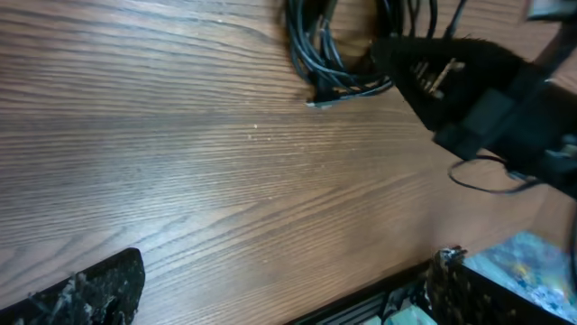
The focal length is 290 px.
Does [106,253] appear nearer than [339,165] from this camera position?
Yes

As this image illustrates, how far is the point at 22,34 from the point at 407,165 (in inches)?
15.85

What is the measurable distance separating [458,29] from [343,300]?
15.97 inches

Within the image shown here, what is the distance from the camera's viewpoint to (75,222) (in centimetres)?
21.5

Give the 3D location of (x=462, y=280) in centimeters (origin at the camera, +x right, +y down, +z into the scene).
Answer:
(4.6, 3.1, 7.8)

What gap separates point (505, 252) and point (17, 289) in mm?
1172

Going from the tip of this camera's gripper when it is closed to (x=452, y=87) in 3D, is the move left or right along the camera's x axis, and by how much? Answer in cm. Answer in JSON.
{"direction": "right", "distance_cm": 11.4}

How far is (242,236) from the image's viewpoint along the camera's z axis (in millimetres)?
304

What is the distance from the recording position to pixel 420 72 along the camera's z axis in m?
0.220

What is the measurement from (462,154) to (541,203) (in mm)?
874

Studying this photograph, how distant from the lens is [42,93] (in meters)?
0.176

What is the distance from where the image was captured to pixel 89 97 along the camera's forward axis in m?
0.189

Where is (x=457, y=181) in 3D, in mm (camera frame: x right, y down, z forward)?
(289, 30, 500)

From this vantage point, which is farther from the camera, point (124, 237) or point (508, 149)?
point (124, 237)

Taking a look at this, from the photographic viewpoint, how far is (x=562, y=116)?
177 millimetres

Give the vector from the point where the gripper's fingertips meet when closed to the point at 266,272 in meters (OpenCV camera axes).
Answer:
(-0.026, 0.094, 0.249)

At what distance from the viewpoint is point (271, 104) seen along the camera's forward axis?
26.0 cm

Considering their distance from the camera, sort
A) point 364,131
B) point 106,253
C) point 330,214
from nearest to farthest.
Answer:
point 106,253
point 364,131
point 330,214

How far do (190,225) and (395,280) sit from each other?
0.391 metres

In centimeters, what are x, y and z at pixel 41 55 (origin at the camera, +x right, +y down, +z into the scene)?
(-14.5, -6.3, 16.9)

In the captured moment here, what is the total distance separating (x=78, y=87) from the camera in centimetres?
18.4

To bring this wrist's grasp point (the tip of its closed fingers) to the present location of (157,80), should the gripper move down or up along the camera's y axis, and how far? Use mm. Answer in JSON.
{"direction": "up", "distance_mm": 92}

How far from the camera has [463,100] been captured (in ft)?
0.650

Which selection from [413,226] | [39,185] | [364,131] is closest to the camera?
[39,185]

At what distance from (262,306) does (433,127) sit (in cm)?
29.1

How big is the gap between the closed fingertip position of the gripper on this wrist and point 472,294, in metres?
0.052
